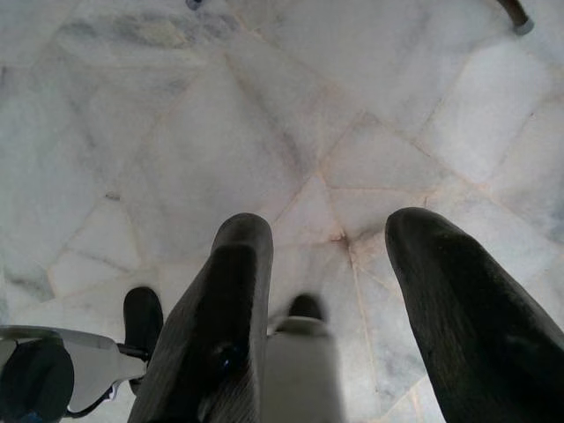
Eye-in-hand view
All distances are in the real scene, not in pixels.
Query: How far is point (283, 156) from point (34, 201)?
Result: 50.5 cm
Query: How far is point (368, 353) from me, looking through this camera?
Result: 61.7 cm
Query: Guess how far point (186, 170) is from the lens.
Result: 67.7 cm
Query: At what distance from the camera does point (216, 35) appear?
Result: 69.1 cm
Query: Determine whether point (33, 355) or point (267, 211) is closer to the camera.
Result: Point (33, 355)
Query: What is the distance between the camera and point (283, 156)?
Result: 66.0 cm
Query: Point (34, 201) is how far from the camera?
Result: 70.7 cm
